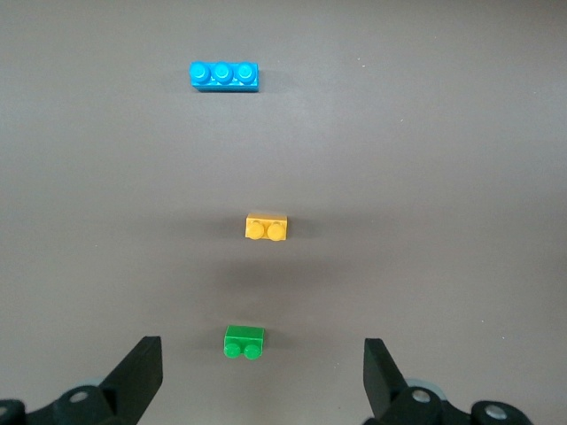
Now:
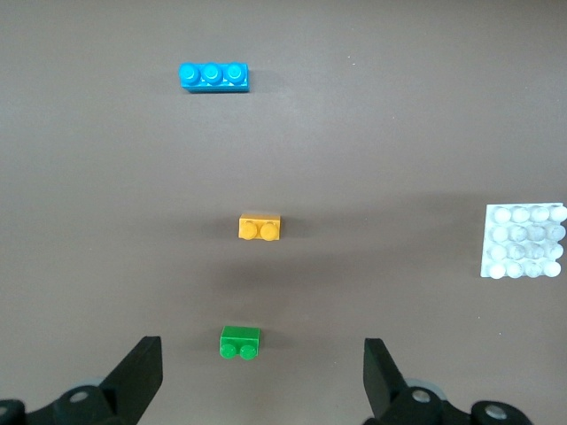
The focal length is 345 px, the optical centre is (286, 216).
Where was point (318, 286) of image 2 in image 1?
[323, 287]
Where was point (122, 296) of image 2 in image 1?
[127, 293]
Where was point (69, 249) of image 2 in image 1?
[75, 245]
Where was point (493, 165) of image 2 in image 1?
[500, 169]
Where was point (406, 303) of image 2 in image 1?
[410, 305]
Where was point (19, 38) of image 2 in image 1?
[31, 34]
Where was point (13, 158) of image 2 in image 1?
[21, 154]
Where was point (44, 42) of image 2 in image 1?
[55, 38]
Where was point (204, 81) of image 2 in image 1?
[214, 80]
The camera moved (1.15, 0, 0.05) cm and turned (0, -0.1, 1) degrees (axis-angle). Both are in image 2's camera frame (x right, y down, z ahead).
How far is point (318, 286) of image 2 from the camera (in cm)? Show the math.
Match in image 1: (323, 287)
Lens distortion: small
Corrected for the turn = (323, 287) rotated by (0, 0.1, -1) degrees = (325, 286)
Parallax in x = 325 - 318 = 7 px, too small to triangulate
Estimated depth: about 58.7 cm
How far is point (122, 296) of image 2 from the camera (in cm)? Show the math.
Match in image 1: (127, 293)
Lens distortion: small
Corrected for the turn = (127, 293) rotated by (0, 0.1, -1) degrees = (129, 296)
Parallax in x = 129 - 122 = 7 px, too small to triangulate
Estimated depth: about 58.1 cm
